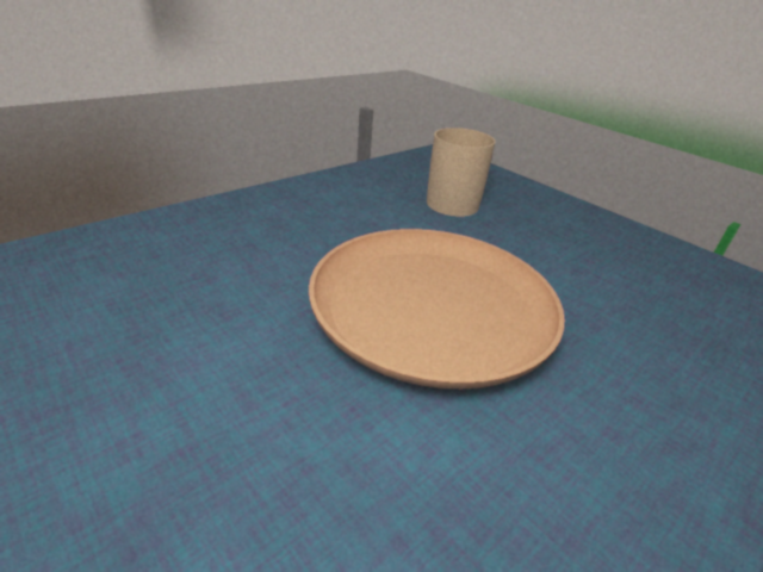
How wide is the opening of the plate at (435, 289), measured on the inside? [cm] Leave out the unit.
22
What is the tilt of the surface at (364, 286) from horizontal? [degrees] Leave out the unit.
0
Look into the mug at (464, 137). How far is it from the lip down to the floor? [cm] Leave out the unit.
9
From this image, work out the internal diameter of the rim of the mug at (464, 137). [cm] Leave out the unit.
7
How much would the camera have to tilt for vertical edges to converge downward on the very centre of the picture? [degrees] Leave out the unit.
55
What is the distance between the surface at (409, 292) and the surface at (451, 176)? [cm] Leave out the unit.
20
